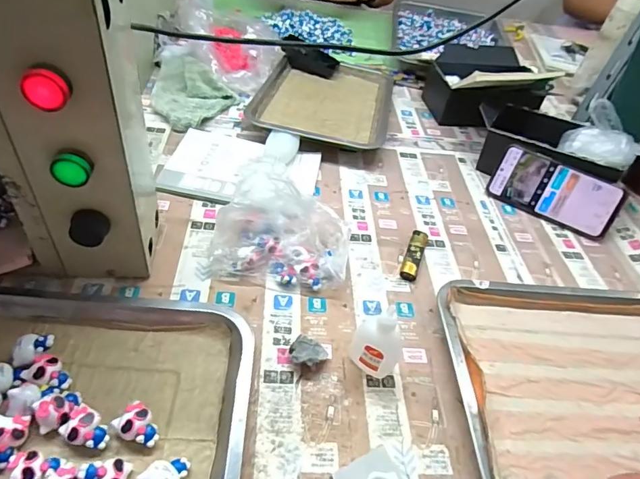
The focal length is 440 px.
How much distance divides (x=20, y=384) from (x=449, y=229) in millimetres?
484

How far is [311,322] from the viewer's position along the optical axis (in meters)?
0.448

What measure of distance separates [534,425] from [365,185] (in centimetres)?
35.1

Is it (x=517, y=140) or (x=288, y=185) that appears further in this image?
(x=517, y=140)

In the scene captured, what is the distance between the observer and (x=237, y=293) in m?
0.462

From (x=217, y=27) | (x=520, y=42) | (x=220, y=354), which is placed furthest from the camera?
(x=520, y=42)

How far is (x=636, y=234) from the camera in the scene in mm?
602

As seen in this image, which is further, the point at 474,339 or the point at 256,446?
the point at 474,339

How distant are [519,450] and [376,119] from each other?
1.677 feet

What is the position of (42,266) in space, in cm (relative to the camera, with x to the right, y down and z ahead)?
(-26.9, 2.6, 42.8)

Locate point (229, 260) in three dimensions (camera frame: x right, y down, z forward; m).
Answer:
(-0.095, 0.022, 0.466)

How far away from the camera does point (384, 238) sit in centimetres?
54.8

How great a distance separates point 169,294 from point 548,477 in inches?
14.97

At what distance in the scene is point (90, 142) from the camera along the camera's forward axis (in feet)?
1.123

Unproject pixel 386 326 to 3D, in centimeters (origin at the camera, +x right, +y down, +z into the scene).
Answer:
(5.6, 7.4, 37.5)

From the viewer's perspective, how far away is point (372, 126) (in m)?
0.699

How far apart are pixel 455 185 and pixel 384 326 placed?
341mm

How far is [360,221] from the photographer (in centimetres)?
56.4

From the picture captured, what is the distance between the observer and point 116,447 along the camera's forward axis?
0.336 metres

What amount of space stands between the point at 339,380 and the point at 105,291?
245 mm

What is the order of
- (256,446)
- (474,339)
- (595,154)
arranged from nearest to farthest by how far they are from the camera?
(256,446)
(474,339)
(595,154)

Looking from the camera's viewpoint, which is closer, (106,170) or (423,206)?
(106,170)

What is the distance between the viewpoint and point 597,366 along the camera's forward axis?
45.9cm
